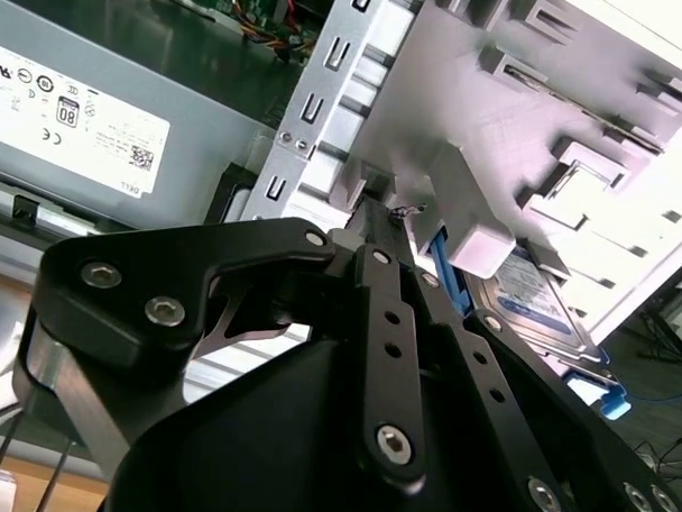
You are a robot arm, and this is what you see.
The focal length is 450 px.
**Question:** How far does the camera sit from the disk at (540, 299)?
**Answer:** Maybe 12.2 in.

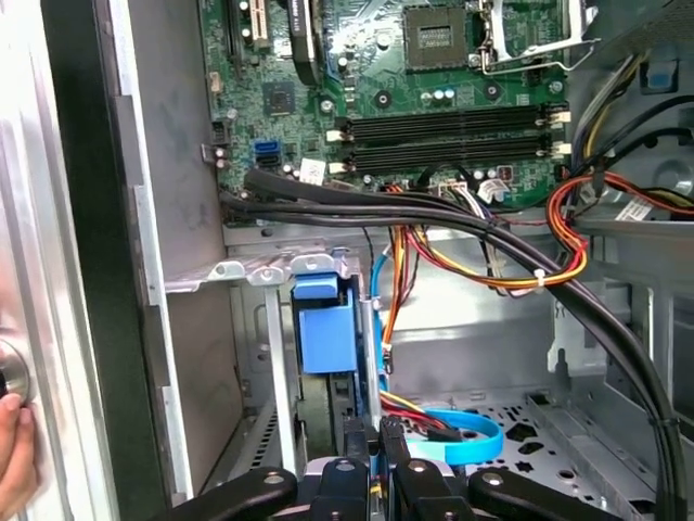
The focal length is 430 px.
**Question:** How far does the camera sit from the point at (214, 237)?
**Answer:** Maybe 11.7 in.

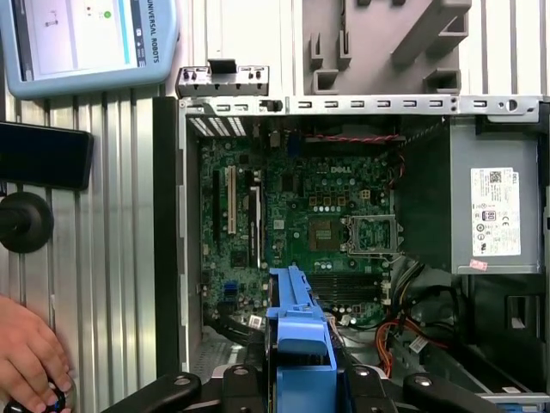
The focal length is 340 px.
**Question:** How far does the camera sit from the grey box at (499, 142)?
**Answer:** Maybe 11.7 in.

